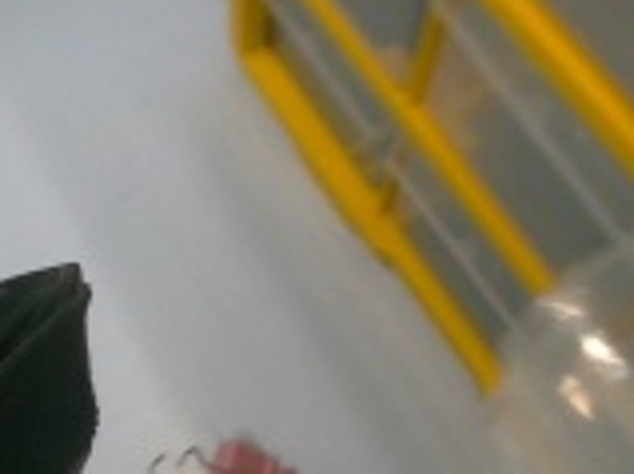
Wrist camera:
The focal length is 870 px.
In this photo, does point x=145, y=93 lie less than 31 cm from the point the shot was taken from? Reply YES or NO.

NO

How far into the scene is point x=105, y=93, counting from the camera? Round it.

50 cm

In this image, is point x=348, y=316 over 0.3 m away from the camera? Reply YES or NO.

YES

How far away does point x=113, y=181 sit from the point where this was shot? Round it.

47 cm

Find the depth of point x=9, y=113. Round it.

49 cm

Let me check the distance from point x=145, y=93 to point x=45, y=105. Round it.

6 cm

